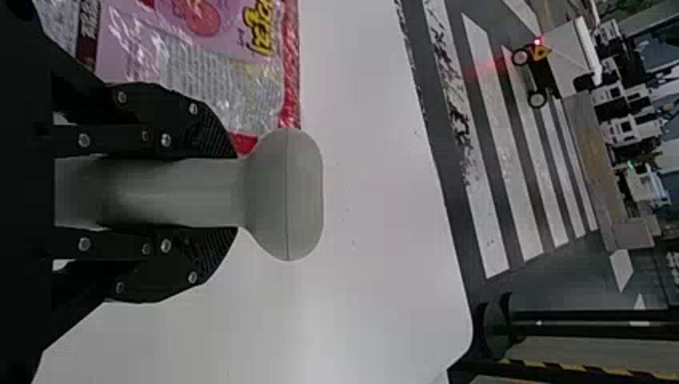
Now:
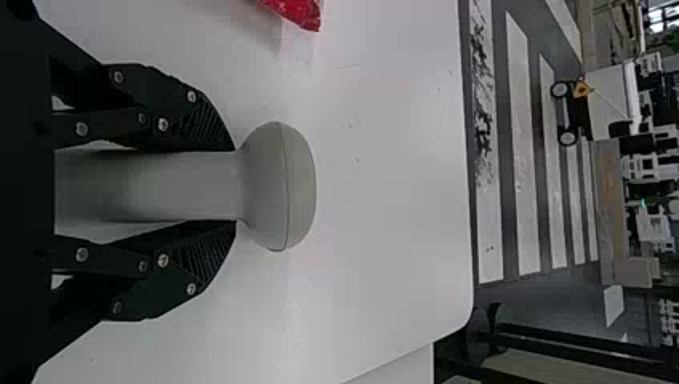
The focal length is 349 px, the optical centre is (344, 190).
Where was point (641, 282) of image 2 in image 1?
[642, 243]
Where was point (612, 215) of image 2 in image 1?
[602, 182]
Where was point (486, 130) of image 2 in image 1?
[464, 130]
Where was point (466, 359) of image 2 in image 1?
[488, 353]
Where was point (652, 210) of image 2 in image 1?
[640, 169]
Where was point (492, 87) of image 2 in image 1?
[462, 87]
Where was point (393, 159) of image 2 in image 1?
[381, 229]
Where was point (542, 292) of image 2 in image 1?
[549, 272]
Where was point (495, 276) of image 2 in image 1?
[501, 267]
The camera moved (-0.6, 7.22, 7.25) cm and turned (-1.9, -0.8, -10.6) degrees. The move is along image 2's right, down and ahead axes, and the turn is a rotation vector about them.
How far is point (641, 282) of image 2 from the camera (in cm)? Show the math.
In image 1: (642, 243)
Lens distortion: small
Corrected for the turn = (642, 243) rotated by (1.9, 0.8, 10.6) degrees = (634, 286)
Parallax in x = 634 − 641 = -7 px, too small to triangulate
Depth ≈ 497.7 cm
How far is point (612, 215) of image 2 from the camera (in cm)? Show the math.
In image 1: (602, 182)
Lens distortion: small
Corrected for the turn = (602, 182) rotated by (1.9, 0.8, 10.6) degrees = (607, 219)
Parallax in x = 607 − 612 = -5 px, too small to triangulate
Depth ≈ 575.1 cm
